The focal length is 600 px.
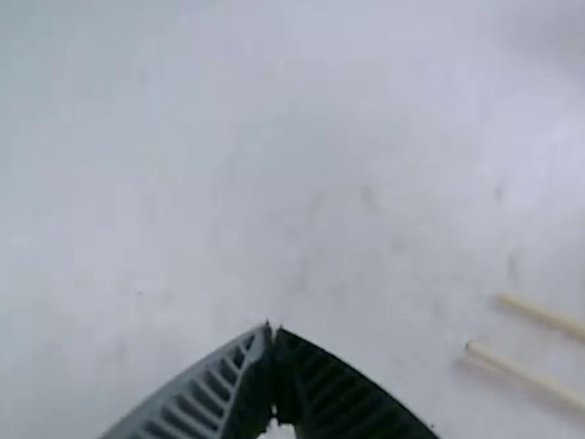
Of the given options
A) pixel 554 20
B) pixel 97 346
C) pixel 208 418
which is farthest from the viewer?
pixel 554 20

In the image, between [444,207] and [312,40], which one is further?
[312,40]

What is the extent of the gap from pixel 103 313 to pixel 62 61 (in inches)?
5.51

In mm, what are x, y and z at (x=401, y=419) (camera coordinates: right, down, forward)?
(18, 33, 98)

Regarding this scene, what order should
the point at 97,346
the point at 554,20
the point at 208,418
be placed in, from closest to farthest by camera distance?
the point at 208,418
the point at 97,346
the point at 554,20

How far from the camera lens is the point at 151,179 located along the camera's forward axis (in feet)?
0.792

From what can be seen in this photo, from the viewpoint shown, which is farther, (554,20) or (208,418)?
(554,20)

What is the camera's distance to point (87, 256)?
0.225 m

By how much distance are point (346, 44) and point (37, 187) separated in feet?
0.483

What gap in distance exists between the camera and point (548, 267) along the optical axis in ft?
0.659

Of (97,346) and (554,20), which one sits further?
(554,20)

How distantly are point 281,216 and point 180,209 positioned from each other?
0.040m

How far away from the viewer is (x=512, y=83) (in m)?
0.246

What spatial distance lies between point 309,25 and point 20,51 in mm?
143

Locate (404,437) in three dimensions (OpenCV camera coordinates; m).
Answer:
(0.018, 0.034, 0.094)

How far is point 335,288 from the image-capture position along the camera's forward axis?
0.674ft

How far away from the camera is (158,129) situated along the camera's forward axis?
25.6 cm

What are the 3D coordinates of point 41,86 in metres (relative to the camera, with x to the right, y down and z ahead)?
(-0.117, -0.062, 0.280)

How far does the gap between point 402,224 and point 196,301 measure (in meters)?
0.079

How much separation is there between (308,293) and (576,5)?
180 millimetres

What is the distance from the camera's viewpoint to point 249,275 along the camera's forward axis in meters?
0.212

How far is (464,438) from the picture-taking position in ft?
0.579

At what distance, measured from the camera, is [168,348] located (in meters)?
0.201
